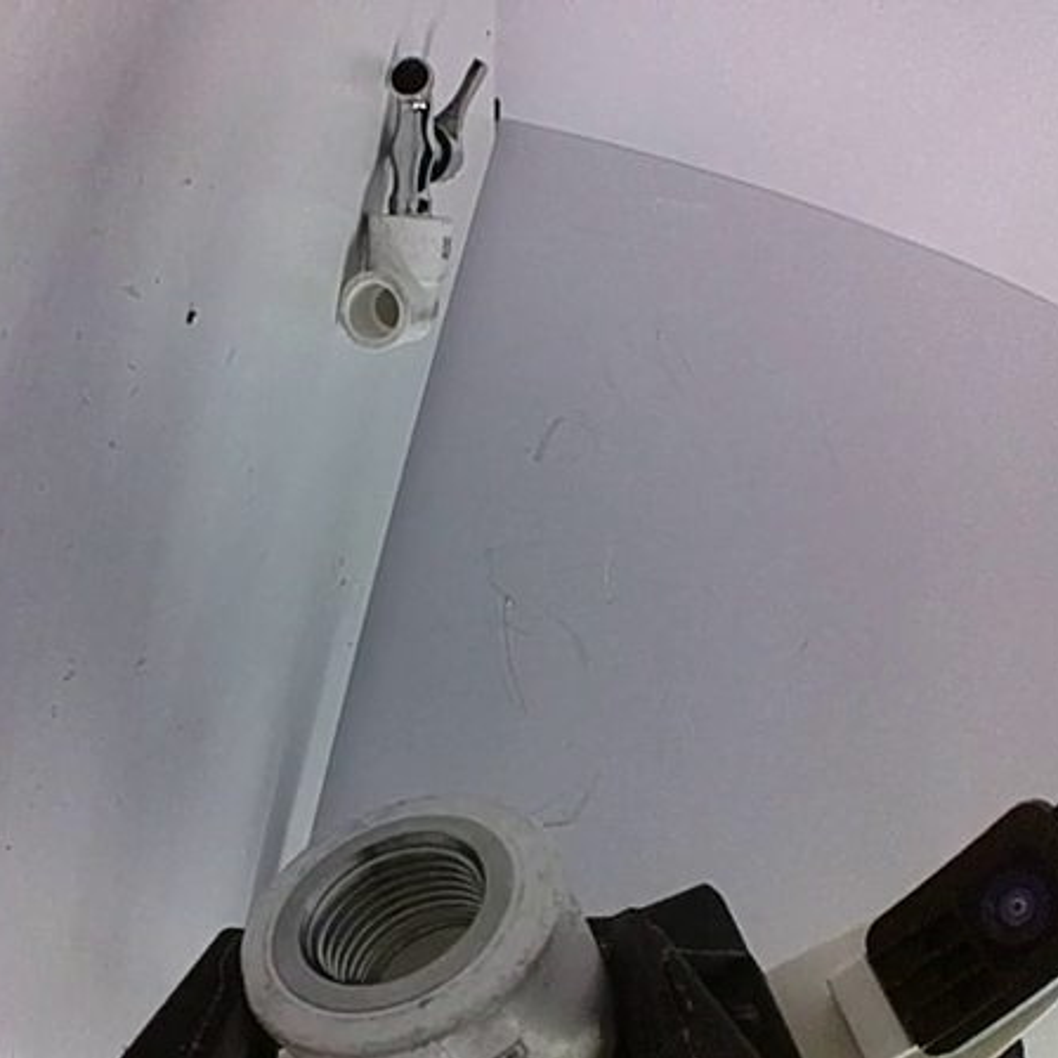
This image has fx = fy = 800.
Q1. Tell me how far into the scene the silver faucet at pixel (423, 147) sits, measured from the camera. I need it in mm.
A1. 317mm

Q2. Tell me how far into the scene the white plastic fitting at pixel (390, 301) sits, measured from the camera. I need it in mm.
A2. 327mm

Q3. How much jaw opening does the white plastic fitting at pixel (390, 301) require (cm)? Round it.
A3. 3cm

